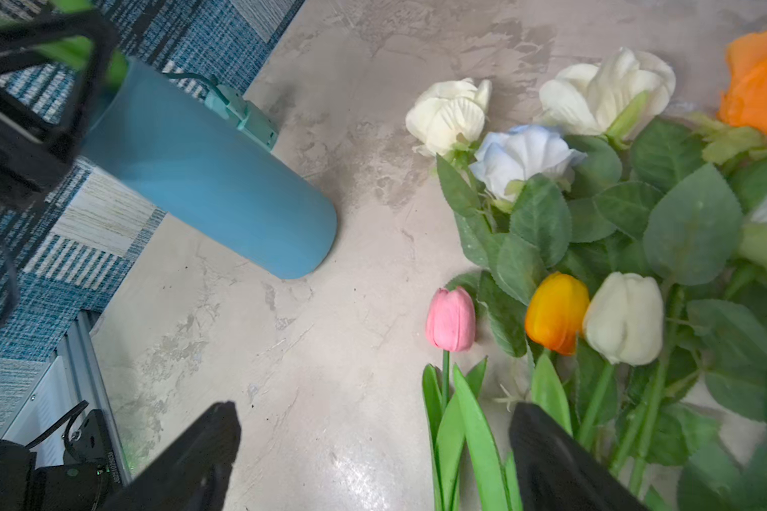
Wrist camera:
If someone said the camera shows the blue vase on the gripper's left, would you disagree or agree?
agree
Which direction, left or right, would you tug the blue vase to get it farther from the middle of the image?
left
